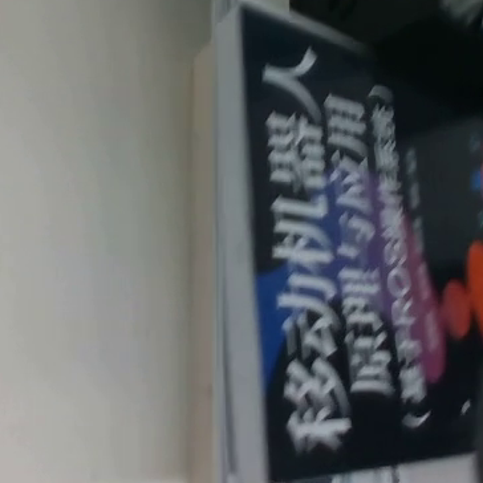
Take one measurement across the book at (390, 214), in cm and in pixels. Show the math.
True size: about 18.7 cm
Edges: (375, 64), (417, 468)
Size in pixels = sqrt((417 - 375)^2 + (468 - 64)^2) = 406 px
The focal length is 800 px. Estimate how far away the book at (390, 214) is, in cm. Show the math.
Depth = focal length * true size / size in pixels = 800 * 18.7 / 406 = 36.8 cm
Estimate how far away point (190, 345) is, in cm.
33.0
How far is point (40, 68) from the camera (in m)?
0.325
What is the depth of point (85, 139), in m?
0.328
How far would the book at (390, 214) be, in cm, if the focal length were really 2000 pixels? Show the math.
Depth = focal length * true size / size in pixels = 2000 * 18.7 / 406 = 92.1 cm
